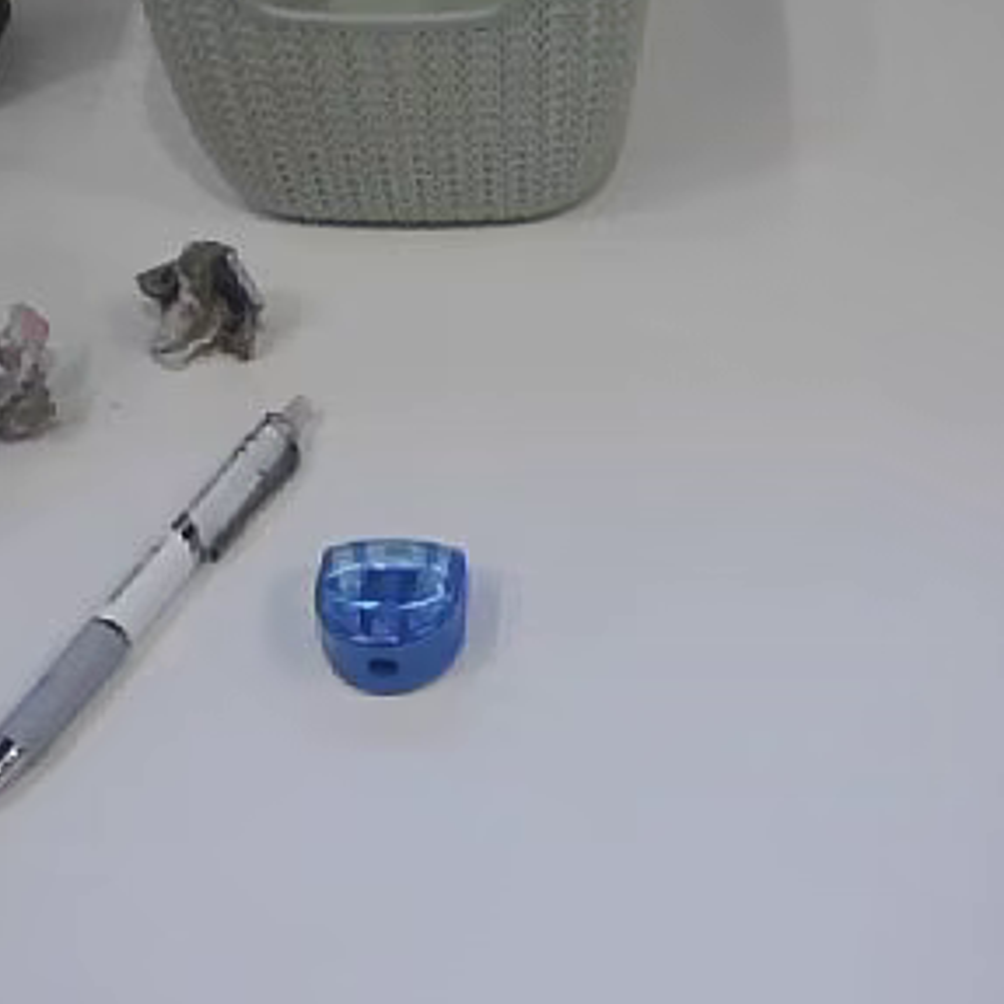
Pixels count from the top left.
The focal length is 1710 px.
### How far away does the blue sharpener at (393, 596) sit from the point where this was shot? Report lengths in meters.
I'd estimate 0.427 meters.

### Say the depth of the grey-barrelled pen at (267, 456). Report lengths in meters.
0.465 meters.

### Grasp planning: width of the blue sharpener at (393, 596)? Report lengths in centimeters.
3.5 centimeters, roughly.

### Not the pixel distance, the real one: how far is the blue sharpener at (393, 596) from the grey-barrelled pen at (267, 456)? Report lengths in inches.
Somewhere around 2.7 inches.

